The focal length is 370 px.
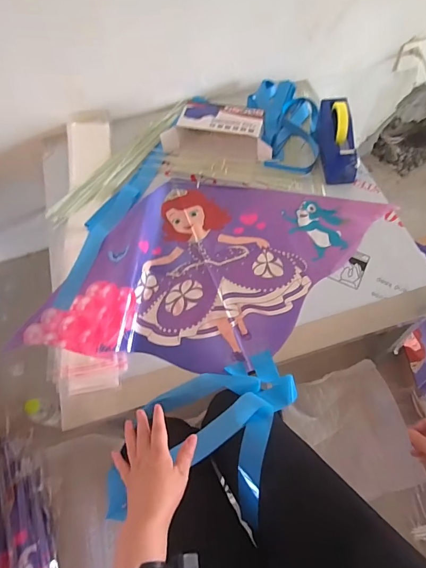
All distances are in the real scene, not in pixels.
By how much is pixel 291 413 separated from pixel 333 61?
3.466ft

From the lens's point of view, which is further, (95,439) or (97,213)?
(95,439)

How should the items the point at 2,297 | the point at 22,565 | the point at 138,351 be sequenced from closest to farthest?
the point at 138,351, the point at 22,565, the point at 2,297

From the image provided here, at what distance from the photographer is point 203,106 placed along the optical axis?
932 millimetres

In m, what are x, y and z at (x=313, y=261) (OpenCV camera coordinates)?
(0.218, -0.048, 0.786)

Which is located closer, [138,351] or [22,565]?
[138,351]

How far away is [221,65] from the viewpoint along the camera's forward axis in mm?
1100

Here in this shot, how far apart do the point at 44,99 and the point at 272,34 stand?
2.621ft

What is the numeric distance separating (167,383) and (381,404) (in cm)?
66.1

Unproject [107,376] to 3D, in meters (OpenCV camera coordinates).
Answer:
(-0.191, 0.170, 0.700)

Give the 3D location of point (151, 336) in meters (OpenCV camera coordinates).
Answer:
(-0.119, 0.102, 0.742)

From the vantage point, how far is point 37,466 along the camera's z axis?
104.1 cm

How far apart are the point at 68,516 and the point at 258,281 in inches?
31.27

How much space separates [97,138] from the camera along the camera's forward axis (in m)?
0.995

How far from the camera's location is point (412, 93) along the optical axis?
124.3 centimetres

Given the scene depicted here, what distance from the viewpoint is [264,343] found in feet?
2.344

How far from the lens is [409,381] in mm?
1038

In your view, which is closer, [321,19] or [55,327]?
[55,327]

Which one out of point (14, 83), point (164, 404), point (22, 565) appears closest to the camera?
point (164, 404)

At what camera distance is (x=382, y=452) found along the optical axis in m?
0.988

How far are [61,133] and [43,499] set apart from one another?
969 mm

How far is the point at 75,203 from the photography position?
0.886 metres

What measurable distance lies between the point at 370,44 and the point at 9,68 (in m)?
1.137
